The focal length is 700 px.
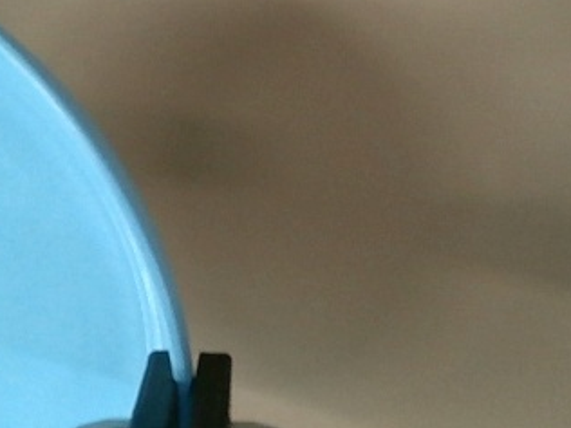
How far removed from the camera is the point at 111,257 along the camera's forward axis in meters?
0.172

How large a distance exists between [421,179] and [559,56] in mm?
73

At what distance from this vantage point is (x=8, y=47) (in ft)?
0.481

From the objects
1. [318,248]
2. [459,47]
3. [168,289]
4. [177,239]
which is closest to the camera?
[168,289]

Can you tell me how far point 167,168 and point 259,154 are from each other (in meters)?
0.048

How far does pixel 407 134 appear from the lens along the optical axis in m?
0.292

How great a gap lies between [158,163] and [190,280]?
2.58 inches

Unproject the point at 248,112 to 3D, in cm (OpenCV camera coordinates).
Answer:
(-1.7, -4.5, 30.7)

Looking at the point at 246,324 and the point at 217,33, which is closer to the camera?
the point at 217,33

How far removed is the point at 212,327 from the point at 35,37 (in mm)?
172

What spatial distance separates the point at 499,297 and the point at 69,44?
0.225 m

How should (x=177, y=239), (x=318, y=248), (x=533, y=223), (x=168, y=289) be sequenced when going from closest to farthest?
(x=168, y=289) → (x=533, y=223) → (x=318, y=248) → (x=177, y=239)

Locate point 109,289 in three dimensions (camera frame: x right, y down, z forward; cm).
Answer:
(-4.4, 1.9, 17.5)

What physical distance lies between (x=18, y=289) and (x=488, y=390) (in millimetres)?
232

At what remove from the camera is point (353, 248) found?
0.324m

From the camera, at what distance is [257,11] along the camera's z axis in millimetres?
285

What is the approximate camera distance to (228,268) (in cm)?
35.0

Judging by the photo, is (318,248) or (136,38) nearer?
(136,38)

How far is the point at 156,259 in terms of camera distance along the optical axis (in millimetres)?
149

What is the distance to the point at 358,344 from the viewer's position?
348 millimetres

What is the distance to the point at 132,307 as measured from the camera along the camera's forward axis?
173 millimetres

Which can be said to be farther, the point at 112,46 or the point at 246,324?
the point at 246,324

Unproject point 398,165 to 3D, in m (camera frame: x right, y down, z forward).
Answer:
(0.047, -0.021, 0.299)
